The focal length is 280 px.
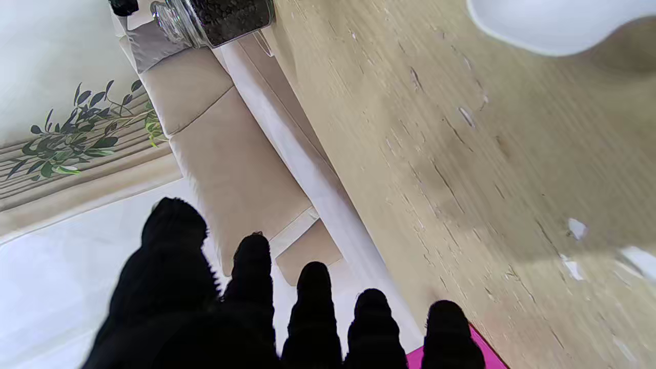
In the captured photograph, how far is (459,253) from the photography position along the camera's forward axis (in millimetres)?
257

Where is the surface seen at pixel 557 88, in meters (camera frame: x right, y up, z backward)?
(0.098, 0.041, -0.113)

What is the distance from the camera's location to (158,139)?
26.42 inches

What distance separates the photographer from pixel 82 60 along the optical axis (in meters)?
0.750

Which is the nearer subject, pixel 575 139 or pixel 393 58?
pixel 575 139

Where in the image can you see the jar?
(220,16)

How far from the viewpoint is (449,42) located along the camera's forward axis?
6.15 inches

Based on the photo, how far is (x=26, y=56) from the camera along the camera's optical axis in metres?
0.739

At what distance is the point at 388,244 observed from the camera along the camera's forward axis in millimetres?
459

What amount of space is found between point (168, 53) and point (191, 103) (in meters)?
0.165

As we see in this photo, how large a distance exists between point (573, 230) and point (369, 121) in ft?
0.716

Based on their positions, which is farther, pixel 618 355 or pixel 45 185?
pixel 45 185

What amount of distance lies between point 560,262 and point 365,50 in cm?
21.3

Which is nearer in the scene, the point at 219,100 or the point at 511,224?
the point at 511,224

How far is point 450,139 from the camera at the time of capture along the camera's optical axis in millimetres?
196

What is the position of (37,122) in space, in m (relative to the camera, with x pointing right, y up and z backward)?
(-0.710, 0.170, -0.699)

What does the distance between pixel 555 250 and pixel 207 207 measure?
1.835 ft

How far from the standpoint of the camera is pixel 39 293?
1.645ft
